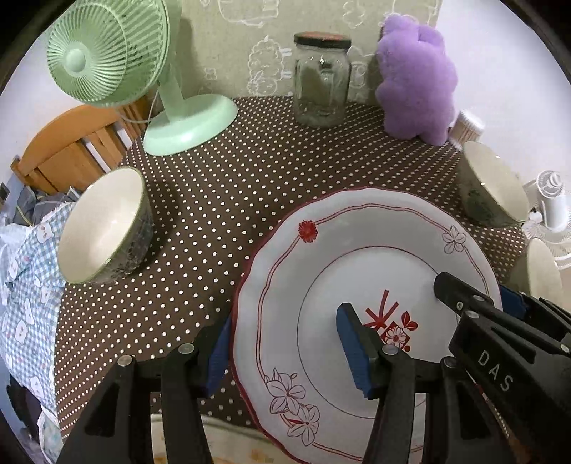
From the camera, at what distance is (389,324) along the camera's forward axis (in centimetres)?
12.3

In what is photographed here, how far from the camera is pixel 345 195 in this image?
13.4 centimetres

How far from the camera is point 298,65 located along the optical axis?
19.8cm

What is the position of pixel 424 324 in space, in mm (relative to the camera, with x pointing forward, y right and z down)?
(120, 92, 51)

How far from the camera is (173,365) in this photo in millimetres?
64

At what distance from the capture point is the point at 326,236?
13.2 cm

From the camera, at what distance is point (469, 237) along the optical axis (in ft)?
0.406

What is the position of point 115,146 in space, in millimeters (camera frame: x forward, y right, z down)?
(395, -450, -267)

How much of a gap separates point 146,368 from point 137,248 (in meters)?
0.124

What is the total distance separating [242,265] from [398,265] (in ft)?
0.427

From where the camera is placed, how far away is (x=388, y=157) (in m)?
0.257

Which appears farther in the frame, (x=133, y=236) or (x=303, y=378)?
(x=133, y=236)

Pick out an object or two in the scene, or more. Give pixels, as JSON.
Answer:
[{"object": "dark lid", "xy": [322, 42]}, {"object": "purple plush toy", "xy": [418, 79]}, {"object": "checked cloth", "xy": [29, 286]}, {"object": "green desk fan", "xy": [118, 64]}]

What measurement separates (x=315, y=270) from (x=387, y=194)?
0.072 meters

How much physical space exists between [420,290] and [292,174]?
0.181 meters

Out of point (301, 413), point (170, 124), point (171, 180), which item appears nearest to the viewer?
point (301, 413)

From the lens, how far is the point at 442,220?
0.130 metres

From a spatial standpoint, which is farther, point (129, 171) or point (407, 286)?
point (129, 171)
